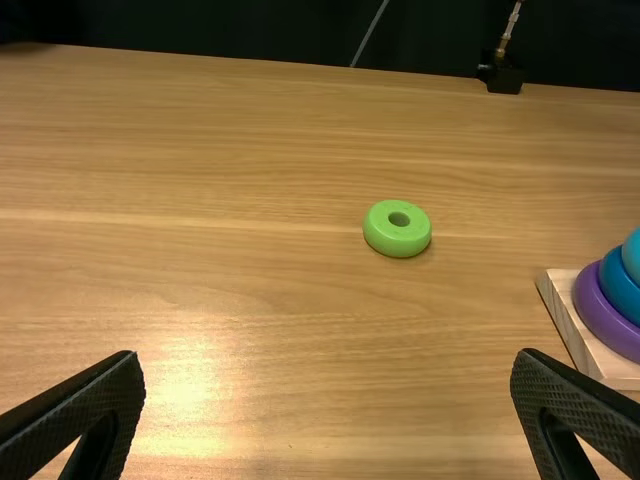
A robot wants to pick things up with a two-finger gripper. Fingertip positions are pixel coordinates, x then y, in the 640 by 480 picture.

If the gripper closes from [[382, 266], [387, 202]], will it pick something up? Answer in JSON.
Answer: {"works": true}

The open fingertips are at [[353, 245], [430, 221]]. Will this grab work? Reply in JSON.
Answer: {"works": true}

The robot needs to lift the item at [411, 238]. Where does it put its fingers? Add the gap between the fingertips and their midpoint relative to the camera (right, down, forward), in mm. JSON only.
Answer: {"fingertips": [[350, 221], [441, 247]], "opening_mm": 74, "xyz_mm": [56, -3, 308]}

